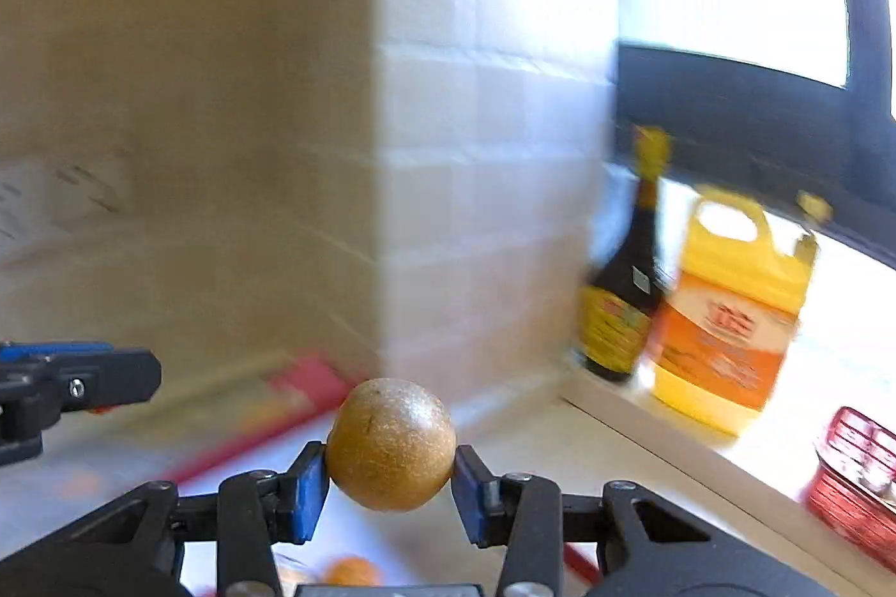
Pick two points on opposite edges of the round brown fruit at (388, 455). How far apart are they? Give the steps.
True span ≈ 3.7 cm
Edges: (363, 506), (422, 387)
Span in the image = sqrt((422 - 363)^2 + (506 - 387)^2) = 133 px
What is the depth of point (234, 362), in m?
0.52
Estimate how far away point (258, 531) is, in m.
0.07
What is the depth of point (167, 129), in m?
0.38
